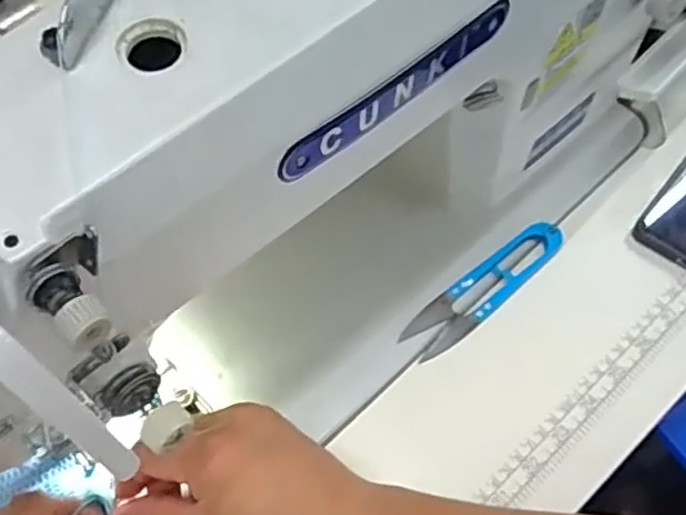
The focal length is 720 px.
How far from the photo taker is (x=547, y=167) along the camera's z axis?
497mm

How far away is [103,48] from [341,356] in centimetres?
24.0

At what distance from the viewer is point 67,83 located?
0.763 ft

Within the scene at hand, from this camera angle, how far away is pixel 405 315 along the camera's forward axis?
43.3 cm

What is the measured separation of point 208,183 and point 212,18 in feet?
0.173

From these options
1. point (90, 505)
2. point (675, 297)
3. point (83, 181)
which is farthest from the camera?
point (675, 297)

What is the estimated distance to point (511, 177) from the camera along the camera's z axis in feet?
1.508

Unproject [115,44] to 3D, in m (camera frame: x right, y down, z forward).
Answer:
(-0.073, -0.067, 0.241)

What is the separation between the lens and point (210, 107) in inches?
9.10

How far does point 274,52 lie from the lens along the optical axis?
242 millimetres

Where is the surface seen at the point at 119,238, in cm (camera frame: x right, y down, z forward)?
(-7.3, -0.5, 23.7)

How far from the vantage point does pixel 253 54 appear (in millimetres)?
242

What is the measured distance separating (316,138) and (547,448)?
0.758 feet

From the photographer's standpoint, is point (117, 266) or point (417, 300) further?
point (417, 300)

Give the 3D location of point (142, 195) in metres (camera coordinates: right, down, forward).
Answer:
(-0.064, -0.019, 0.234)

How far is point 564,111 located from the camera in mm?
445

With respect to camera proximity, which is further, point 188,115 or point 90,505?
point 90,505

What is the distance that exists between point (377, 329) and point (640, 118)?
0.240m

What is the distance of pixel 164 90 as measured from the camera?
23.5 cm

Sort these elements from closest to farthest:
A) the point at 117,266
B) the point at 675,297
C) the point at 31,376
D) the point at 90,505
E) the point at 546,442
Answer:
the point at 31,376
the point at 117,266
the point at 90,505
the point at 546,442
the point at 675,297

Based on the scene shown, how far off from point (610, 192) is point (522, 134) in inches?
3.65

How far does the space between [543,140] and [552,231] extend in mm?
56

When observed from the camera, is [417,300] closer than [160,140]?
No
